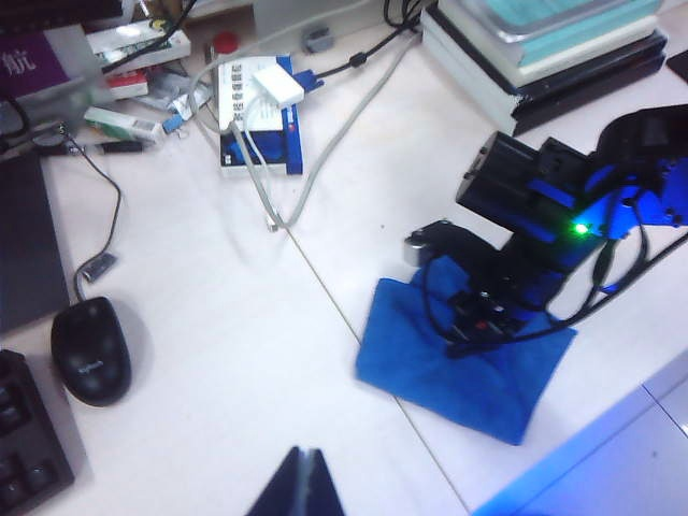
Which way is the black mouse from the gripper, left or right?
Answer:
My answer: left.
Work out how much the end effector should move sideways and vertically to point at the keyboard at pixel [34, 467]. I need it in meters.
Answer:
0.258 meters to the left and 0.269 meters down.
What's the range from the camera to the keyboard at pixel [34, 467] in meters?
Answer:
Roughly 0.406 meters from the viewpoint.
How far does the camera sit from the black mouse in meters?
Answer:
I'd say 0.453 meters.
